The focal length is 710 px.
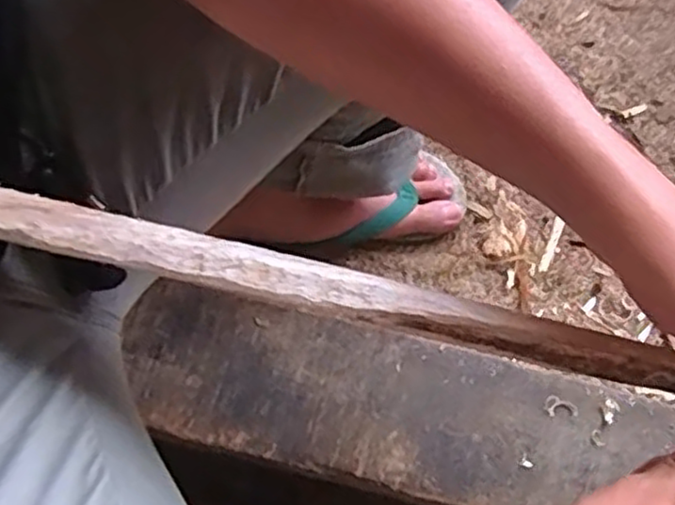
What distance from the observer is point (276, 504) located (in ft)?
2.059

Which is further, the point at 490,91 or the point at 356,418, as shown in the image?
the point at 356,418

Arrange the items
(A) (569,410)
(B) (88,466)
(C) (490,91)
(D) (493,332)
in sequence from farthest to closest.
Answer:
1. (A) (569,410)
2. (B) (88,466)
3. (D) (493,332)
4. (C) (490,91)

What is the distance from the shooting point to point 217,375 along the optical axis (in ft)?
1.744

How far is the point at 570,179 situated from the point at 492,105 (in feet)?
0.136

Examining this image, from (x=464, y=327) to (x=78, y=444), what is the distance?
20.3 centimetres

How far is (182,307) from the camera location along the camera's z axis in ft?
1.805

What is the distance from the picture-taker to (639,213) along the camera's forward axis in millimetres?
265

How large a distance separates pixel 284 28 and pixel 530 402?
0.345m

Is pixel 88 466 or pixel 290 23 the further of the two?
pixel 88 466

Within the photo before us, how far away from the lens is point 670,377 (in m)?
0.318

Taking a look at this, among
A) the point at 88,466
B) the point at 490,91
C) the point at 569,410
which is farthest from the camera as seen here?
the point at 569,410

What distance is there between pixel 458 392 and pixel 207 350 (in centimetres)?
18.9

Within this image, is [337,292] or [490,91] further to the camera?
[337,292]

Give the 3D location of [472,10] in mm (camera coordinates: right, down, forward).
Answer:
(51, -89, 266)

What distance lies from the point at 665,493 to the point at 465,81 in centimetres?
20.5

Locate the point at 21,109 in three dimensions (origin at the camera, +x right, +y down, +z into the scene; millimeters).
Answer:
(-155, -69, 392)

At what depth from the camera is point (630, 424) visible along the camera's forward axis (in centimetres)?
51.3

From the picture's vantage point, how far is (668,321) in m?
0.282

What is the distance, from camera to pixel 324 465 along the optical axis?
1.665 ft

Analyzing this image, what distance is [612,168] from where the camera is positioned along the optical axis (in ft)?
0.861

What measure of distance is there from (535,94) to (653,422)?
356 millimetres

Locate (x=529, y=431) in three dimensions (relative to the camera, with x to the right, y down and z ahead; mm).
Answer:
(145, 135, 509)
